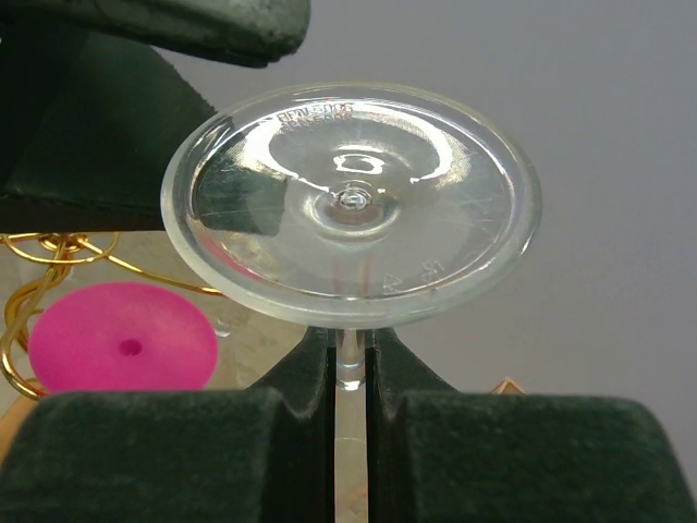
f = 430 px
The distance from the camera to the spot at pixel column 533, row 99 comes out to 20.3 in.
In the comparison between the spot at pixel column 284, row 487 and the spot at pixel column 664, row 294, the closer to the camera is the spot at pixel column 284, row 487.
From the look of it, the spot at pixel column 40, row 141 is 3.6 in from the camera.
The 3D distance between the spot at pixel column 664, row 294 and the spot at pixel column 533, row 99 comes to 11.8 in.
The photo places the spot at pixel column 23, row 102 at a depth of 3.6 in.
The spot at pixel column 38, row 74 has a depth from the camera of 3.8 in.
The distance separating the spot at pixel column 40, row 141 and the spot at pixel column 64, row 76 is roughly 0.7 in.
